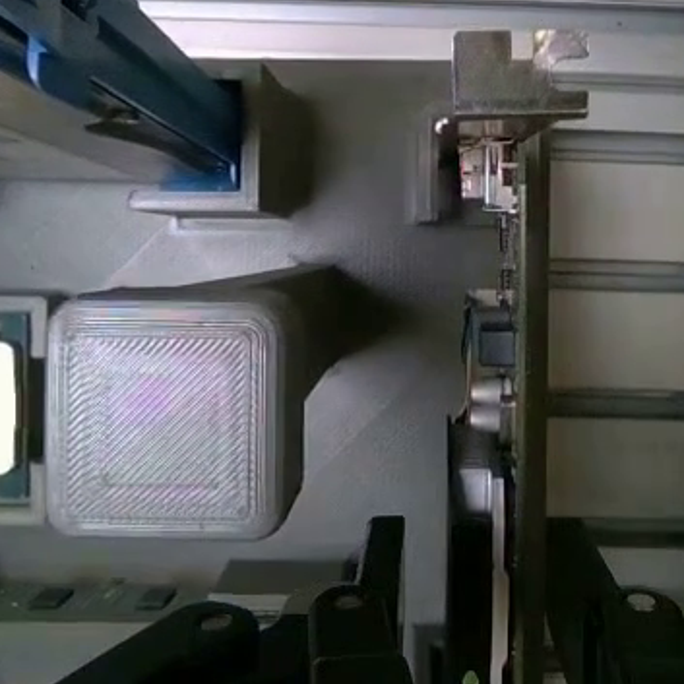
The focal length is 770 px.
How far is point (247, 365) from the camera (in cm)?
8.7
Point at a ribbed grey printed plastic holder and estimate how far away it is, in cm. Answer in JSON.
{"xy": [179, 384], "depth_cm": 8.6}
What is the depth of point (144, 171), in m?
0.195
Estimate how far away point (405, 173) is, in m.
0.228
